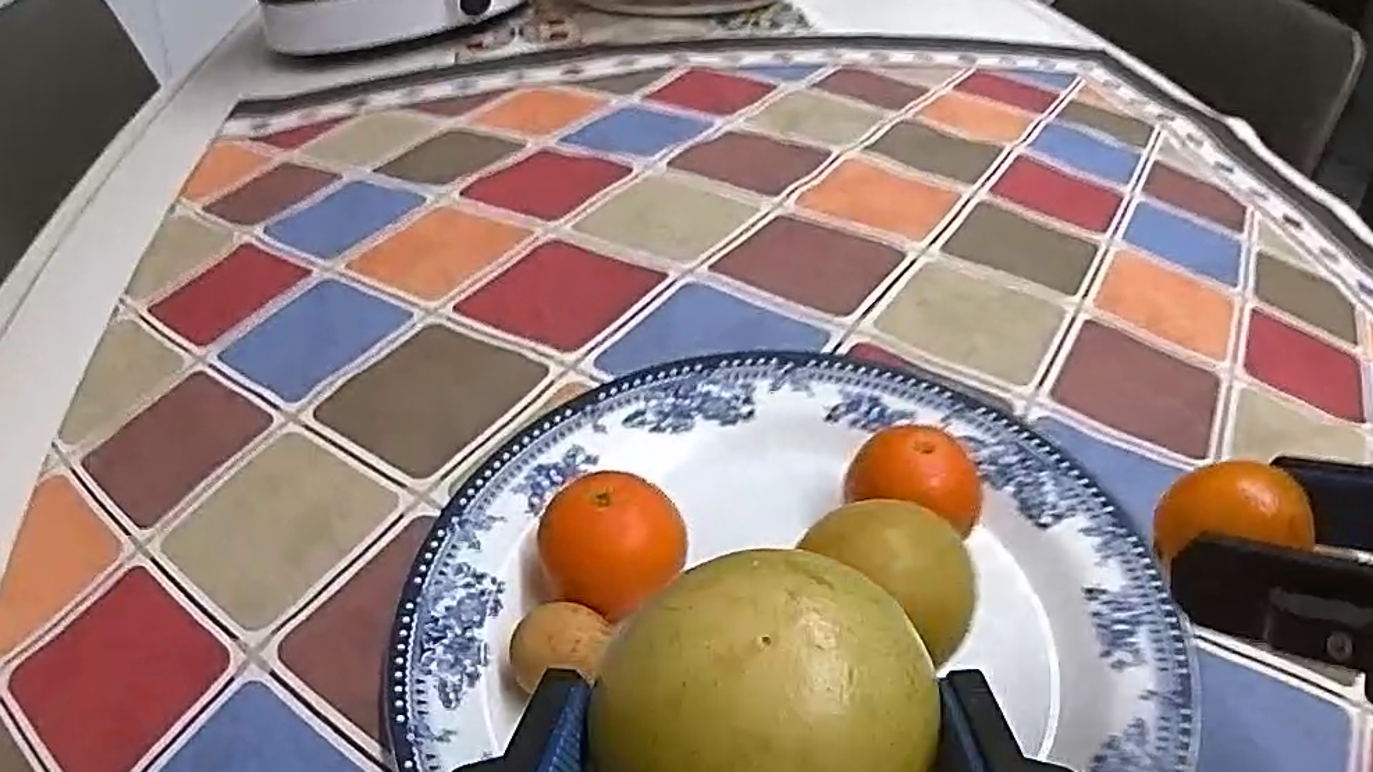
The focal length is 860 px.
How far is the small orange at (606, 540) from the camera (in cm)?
22.9
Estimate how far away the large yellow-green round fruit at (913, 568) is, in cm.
20.9
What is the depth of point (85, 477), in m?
0.26
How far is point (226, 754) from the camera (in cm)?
19.2
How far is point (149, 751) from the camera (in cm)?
18.8
